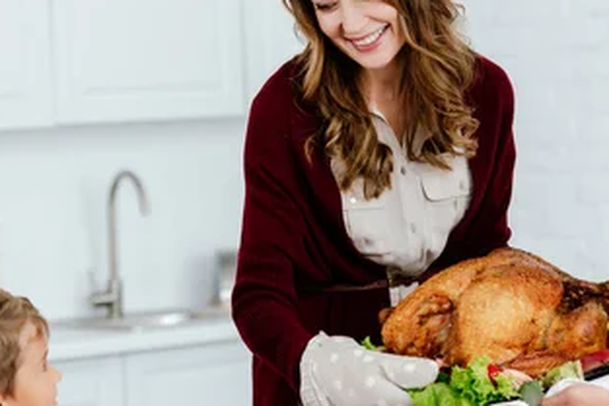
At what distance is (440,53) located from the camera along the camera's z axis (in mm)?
3014

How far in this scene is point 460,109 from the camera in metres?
3.04

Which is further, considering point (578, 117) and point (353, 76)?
point (578, 117)

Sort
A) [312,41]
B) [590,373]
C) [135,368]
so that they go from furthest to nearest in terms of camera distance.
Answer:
[135,368] → [312,41] → [590,373]

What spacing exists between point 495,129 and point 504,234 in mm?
196

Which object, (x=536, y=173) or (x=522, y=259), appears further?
(x=536, y=173)

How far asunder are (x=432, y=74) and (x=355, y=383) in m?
0.62

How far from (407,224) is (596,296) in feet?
1.53

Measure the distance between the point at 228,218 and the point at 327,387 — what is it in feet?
10.6

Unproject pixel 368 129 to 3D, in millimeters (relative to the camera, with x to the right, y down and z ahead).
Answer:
(111, -128, 3041)

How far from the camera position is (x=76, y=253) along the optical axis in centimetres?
564

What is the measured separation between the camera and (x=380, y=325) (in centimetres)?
303

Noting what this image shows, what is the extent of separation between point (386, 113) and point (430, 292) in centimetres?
50

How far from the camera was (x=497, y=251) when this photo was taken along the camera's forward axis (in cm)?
280

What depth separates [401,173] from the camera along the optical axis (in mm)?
3051

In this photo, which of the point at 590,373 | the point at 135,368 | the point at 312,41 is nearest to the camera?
the point at 590,373

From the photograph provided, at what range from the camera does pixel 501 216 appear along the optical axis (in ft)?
10.3

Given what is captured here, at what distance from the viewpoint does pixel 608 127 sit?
202 inches

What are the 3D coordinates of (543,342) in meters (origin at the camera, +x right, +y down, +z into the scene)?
(0.36, 0.21, 2.63)

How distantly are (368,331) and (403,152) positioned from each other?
0.32 meters

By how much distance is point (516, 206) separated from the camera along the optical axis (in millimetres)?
5392

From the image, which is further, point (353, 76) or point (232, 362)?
point (232, 362)

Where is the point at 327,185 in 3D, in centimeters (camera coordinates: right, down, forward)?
(4, -3, 304)
